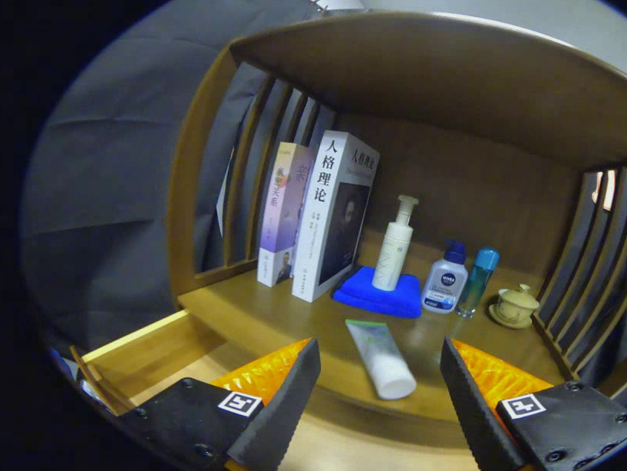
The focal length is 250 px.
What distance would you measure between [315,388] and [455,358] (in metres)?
0.16

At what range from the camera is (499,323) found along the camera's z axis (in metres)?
0.31

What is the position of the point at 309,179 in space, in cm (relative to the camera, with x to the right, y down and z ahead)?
(-0.9, -9.7, 37.7)

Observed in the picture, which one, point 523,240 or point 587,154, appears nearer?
point 587,154

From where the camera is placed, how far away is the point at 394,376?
6.90 inches

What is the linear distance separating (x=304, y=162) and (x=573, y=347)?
1.637 ft

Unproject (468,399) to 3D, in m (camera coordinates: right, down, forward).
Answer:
(0.058, 0.080, 0.068)

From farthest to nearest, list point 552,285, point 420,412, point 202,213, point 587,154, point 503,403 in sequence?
1. point 202,213
2. point 552,285
3. point 587,154
4. point 420,412
5. point 503,403

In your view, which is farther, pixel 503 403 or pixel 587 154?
pixel 587 154

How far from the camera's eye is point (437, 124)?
380mm

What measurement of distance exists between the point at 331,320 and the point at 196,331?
20.3 cm

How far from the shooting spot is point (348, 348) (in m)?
0.26

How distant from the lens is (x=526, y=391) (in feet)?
0.17

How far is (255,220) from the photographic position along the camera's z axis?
0.41 metres

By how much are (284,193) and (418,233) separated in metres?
0.27

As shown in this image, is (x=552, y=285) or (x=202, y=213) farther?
(x=202, y=213)

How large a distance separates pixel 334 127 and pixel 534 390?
54.4cm

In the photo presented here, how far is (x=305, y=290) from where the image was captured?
1.181 feet

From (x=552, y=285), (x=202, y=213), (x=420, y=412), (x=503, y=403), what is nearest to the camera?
(x=503, y=403)

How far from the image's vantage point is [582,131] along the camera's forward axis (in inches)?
5.98

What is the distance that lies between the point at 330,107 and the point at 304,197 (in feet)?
0.76

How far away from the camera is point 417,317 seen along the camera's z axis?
0.33 meters

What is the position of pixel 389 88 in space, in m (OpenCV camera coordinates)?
(0.091, -0.249, 0.298)
